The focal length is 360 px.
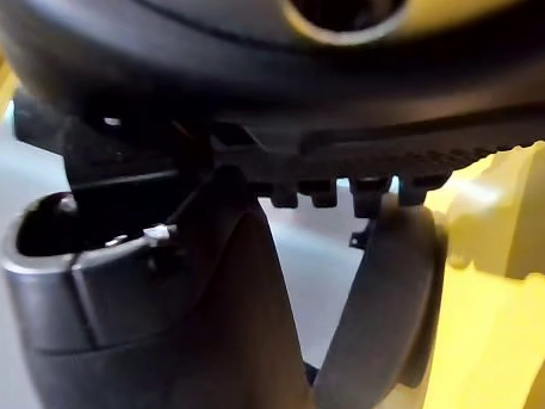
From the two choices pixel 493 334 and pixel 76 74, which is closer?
pixel 76 74

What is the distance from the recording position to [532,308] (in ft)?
0.317

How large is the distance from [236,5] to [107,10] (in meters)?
0.020

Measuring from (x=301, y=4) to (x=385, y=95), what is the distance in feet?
0.062

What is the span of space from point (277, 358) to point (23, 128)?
7.6 cm

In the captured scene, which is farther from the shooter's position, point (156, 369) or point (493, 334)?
point (493, 334)

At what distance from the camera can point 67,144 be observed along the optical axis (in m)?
0.074

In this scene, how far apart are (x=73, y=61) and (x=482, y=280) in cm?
13.2

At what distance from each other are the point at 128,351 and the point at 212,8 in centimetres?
5.2

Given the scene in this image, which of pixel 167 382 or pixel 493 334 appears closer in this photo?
pixel 167 382

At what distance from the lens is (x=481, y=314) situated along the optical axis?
118 millimetres

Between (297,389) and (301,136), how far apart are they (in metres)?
0.053

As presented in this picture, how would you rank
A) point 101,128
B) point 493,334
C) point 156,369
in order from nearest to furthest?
point 156,369 → point 101,128 → point 493,334

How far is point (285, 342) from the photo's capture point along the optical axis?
74mm

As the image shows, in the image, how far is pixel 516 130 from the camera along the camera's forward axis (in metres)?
0.063

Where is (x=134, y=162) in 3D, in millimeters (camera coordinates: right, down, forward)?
(-25, -8, 71)

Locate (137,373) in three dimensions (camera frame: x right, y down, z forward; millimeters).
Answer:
(-19, 24, 53)

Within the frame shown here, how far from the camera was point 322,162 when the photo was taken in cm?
7.6

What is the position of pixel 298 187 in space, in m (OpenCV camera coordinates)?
(0.007, -0.004, 0.099)

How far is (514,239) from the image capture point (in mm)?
112

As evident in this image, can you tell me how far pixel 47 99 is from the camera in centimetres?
7.4

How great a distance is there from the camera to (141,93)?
0.067 m

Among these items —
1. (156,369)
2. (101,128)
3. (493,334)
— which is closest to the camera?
(156,369)
